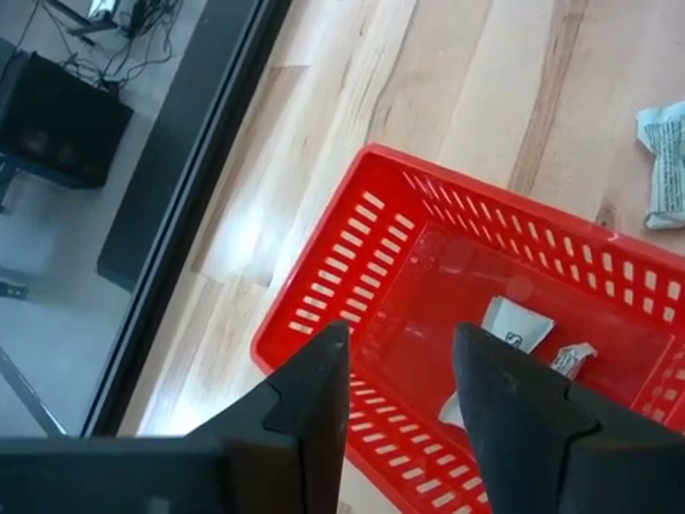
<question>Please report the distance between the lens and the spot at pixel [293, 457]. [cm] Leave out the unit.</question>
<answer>5.5</answer>
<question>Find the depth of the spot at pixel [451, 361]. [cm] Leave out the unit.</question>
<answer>21.2</answer>
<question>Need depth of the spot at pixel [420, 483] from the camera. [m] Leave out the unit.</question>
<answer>0.165</answer>
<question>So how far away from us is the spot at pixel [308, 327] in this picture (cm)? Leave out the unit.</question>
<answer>22.4</answer>
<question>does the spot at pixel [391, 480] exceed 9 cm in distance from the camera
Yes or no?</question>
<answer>Yes.</answer>
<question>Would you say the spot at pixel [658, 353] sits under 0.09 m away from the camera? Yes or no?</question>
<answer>No.</answer>
